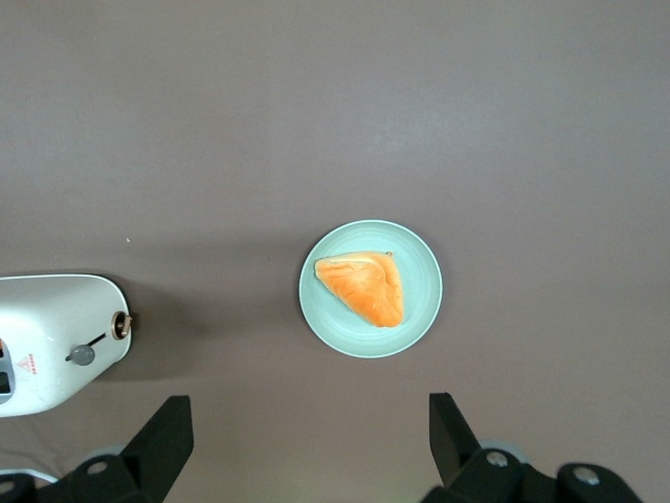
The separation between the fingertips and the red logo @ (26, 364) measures 437 millimetres.
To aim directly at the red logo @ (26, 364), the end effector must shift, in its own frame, down.
